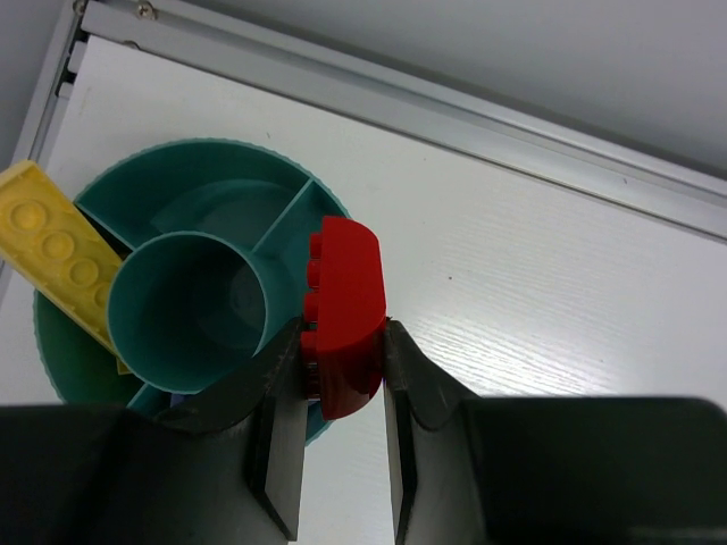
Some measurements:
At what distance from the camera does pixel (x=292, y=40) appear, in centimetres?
30.6 cm from the camera.
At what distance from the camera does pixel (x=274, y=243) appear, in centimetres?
20.7 cm from the camera.
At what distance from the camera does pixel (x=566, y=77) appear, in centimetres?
28.0 cm from the camera.
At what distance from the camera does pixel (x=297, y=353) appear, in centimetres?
11.1 cm from the camera.
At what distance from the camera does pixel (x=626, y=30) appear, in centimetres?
22.7 cm from the camera.
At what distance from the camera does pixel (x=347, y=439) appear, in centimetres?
29.0 cm from the camera.
